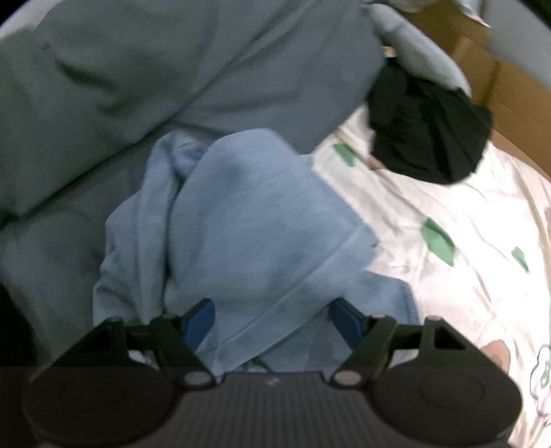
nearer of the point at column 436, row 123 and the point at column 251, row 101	the point at column 251, row 101
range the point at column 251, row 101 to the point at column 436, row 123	335 mm
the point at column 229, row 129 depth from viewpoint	313 mm
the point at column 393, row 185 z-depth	392 mm
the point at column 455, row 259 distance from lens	320 mm
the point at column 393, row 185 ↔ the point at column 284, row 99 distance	224 mm
